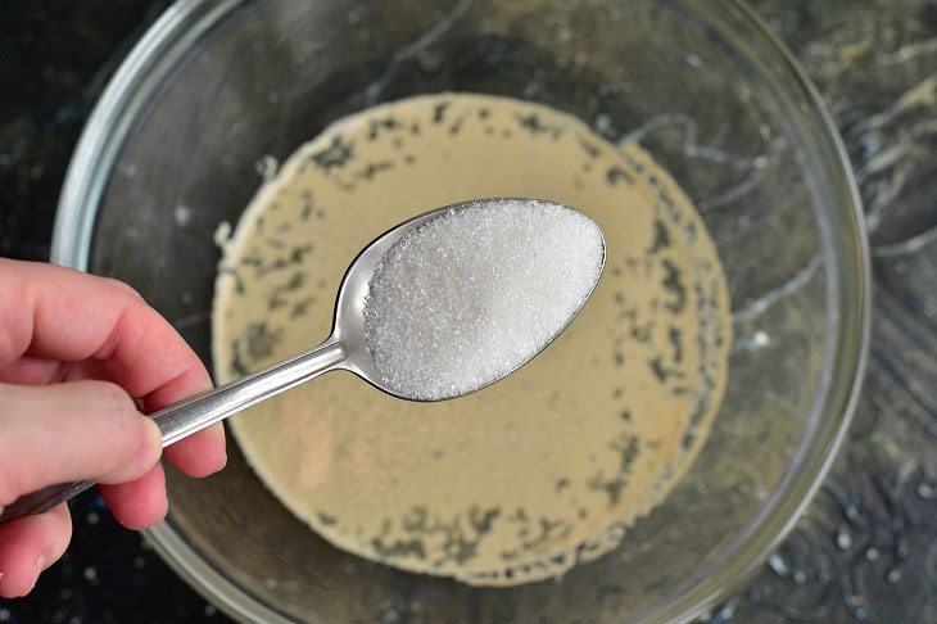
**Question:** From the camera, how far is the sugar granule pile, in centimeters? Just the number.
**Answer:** 26.6

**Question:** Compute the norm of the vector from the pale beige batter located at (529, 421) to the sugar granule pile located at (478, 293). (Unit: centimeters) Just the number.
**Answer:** 5.2

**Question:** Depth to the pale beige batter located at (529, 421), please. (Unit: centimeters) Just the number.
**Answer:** 30.7

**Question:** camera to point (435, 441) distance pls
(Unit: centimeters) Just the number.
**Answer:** 30.6

